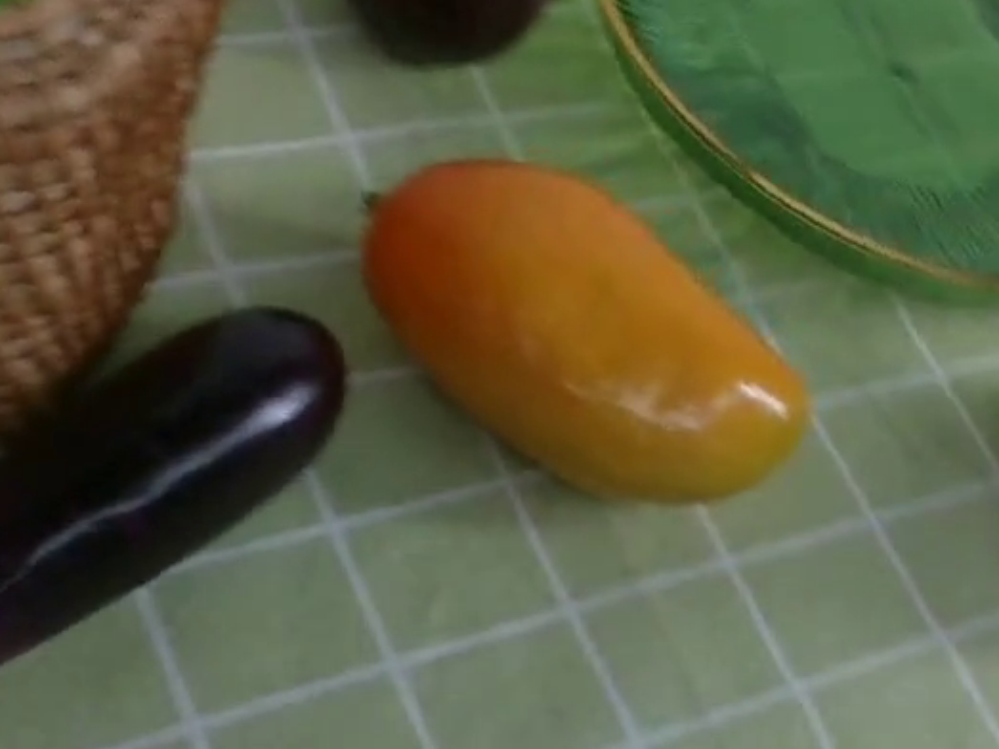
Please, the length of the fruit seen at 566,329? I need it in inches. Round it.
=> Approximately 4 inches.
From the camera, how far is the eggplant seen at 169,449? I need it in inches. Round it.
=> Depth: 14 inches.
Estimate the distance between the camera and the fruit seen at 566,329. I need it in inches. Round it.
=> Estimated at 16 inches.
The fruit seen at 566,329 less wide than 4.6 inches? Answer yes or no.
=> yes
